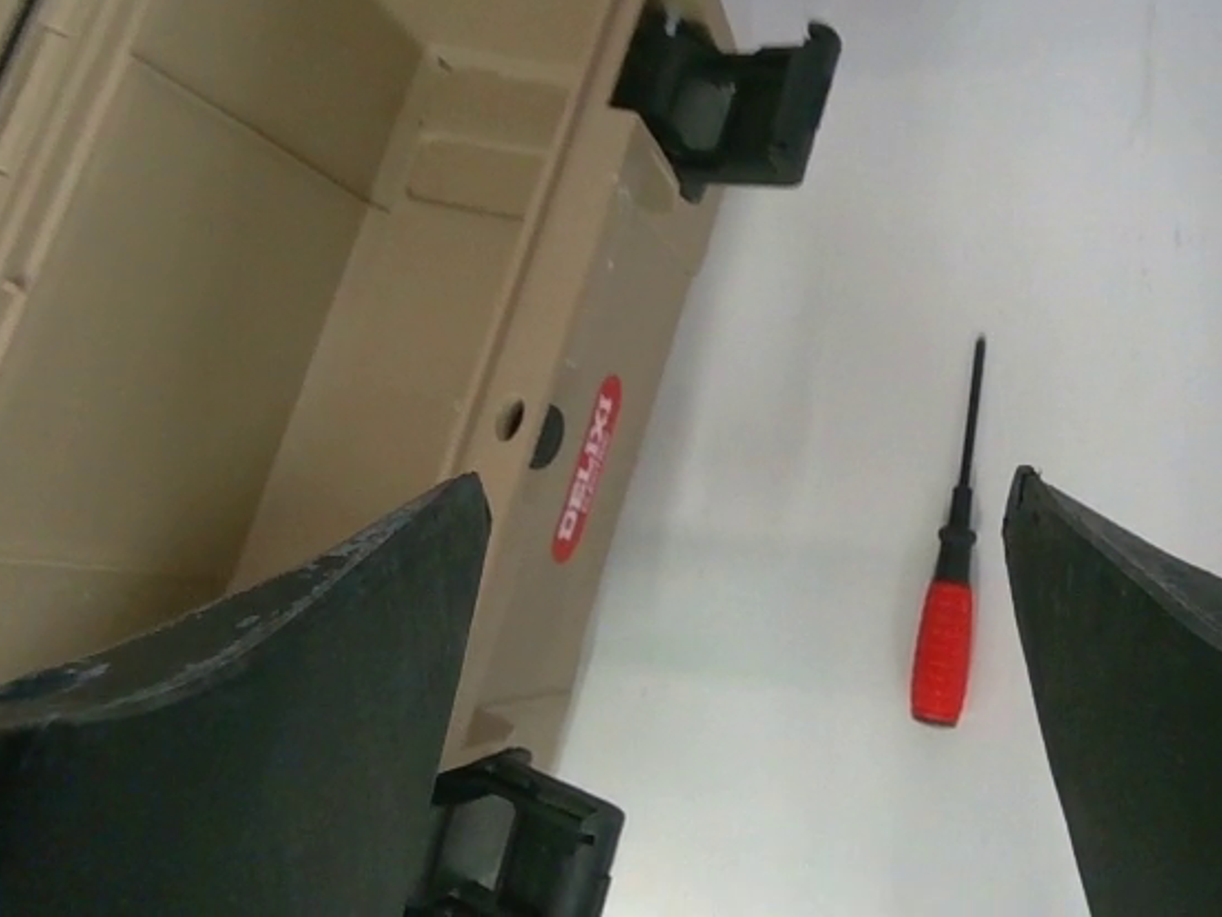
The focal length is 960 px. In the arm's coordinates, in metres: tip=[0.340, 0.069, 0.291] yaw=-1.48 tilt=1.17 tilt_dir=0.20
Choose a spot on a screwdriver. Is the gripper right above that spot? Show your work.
Screwdriver: at (948, 583)
Where the gripper would land: (909, 586)
Offset right in the picture ≈ 0.017 m
Offset up in the picture ≈ 0.000 m
Picture right, in the arm's axes = (cos(yaw), sin(yaw)) = (cos(-1.48), sin(-1.48)) = (0.091, -0.996)
Picture up, in the arm's axes = (-sin(yaw), cos(yaw)) = (0.996, 0.091)
Move = offset right * picture right + offset up * picture up = 0.017 * (0.091, -0.996) + 0.000 * (0.996, 0.091) = (0.002, -0.017) m
New position = tip + move = (0.340, 0.069) + (0.002, -0.017) = (0.342, 0.052) m
Distance to move = sqrt(0.002^2 + (-0.017)^2) = 0.017 m
Lined up (within 0.02 m)? 0.017 < 0.02, so yes
